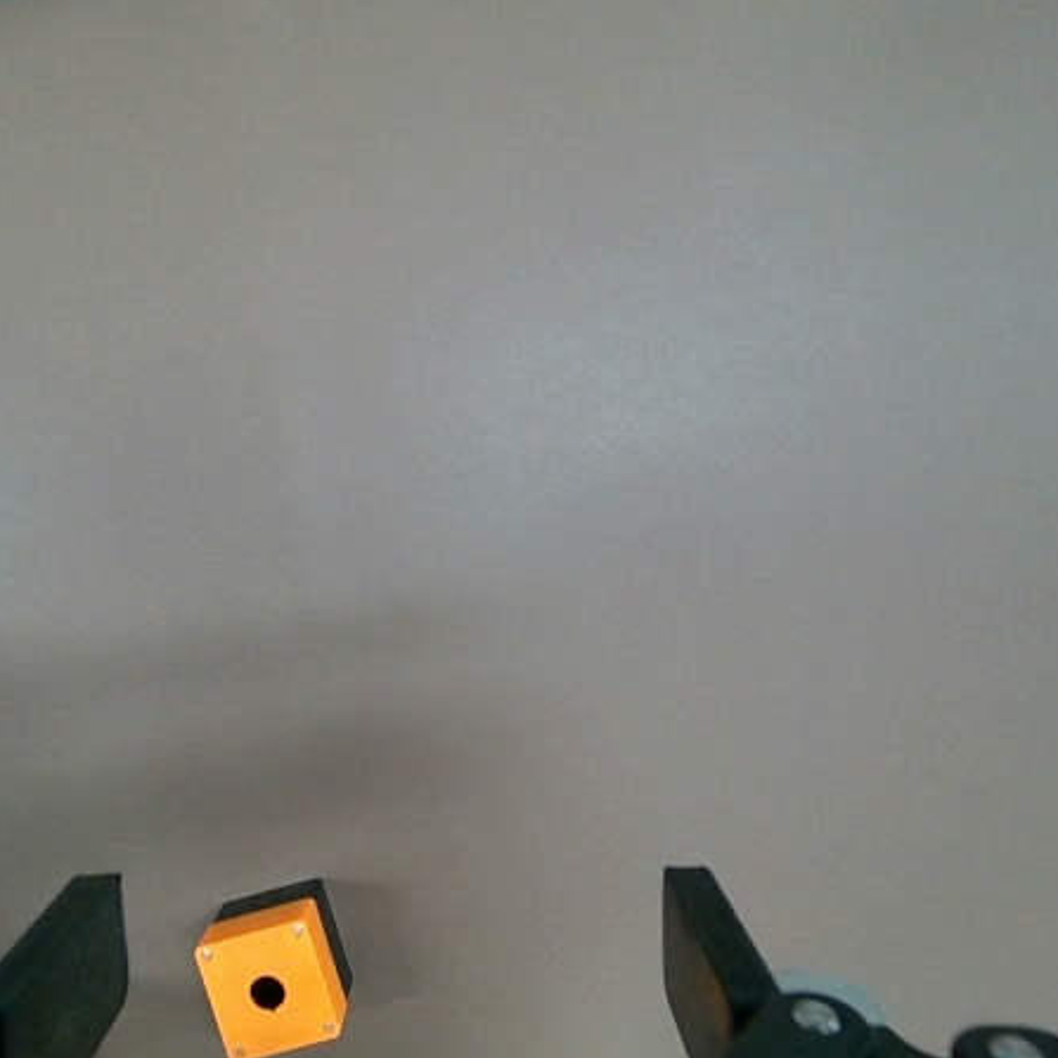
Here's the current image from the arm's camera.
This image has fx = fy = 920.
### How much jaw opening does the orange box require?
8.4 centimeters

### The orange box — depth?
54.9 centimeters

